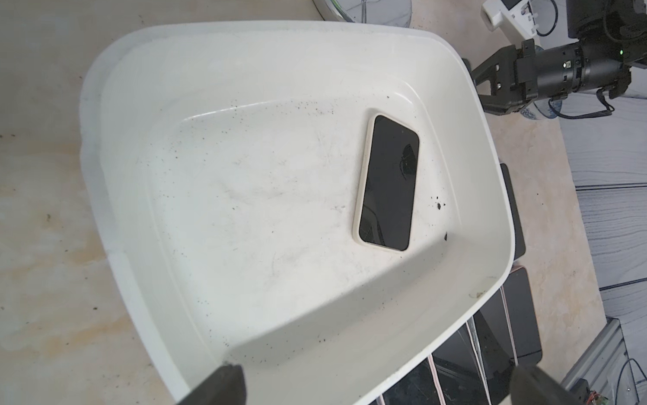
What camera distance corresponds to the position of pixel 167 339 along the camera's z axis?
0.19 metres

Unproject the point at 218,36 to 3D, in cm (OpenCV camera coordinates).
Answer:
(-6.7, -10.2, 20.4)

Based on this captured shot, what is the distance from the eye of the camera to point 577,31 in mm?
284

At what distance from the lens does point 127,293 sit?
17.1cm

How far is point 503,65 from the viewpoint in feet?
1.04

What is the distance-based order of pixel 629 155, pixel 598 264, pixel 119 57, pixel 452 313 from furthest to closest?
1. pixel 598 264
2. pixel 629 155
3. pixel 452 313
4. pixel 119 57

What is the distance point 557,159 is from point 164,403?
70.8 cm

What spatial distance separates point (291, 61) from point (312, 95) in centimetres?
5.7

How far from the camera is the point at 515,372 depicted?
0.266 feet

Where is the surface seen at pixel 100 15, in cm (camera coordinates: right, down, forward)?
(-16.7, -13.4, 25.3)

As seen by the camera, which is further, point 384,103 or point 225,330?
point 384,103

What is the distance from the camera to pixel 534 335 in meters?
0.42

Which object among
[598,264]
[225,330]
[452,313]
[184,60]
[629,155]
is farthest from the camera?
[598,264]

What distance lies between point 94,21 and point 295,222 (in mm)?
211

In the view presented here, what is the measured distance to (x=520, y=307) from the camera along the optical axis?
41.6 centimetres

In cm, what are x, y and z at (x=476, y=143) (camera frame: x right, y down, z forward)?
(18.6, -6.7, 32.8)

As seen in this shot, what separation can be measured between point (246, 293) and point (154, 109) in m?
0.15

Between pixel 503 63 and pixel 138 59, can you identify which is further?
pixel 503 63

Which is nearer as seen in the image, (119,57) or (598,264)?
(119,57)

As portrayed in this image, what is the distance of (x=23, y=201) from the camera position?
0.22 meters

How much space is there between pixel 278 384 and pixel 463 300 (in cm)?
19.4

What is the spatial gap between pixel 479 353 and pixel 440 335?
17.2 cm

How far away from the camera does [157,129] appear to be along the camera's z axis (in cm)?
24.4
